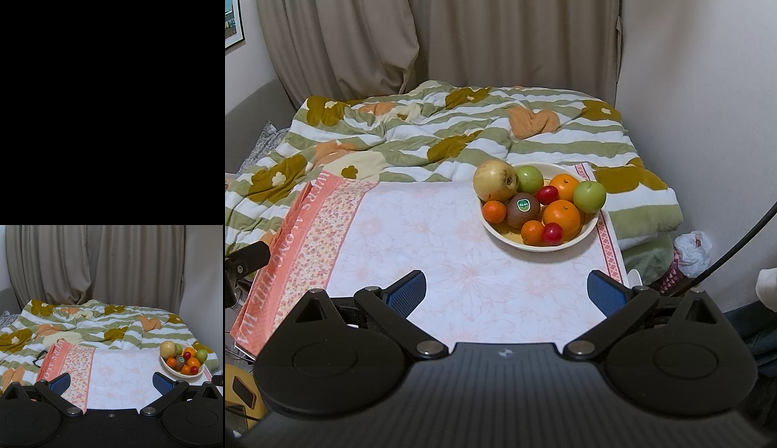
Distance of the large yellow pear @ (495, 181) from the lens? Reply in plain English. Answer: The large yellow pear @ (495, 181) sits about 0.381 m away.
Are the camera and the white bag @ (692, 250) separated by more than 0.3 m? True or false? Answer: true
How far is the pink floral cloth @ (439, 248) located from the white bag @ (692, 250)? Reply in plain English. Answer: Estimated: 0.757 m.
